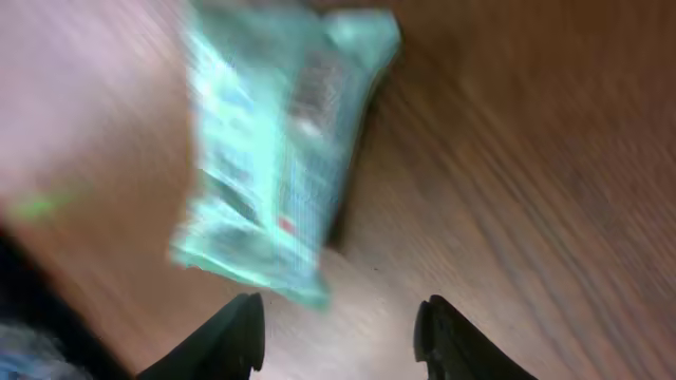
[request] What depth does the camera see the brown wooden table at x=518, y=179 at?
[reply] 131 millimeters.
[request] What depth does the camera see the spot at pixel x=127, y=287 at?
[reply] 251 millimeters.
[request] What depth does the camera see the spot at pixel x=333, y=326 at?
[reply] 192 millimeters.
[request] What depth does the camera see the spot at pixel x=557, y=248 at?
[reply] 135 millimeters.
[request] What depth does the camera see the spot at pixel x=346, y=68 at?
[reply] 132 millimeters.
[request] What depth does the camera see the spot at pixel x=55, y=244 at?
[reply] 265 millimeters.
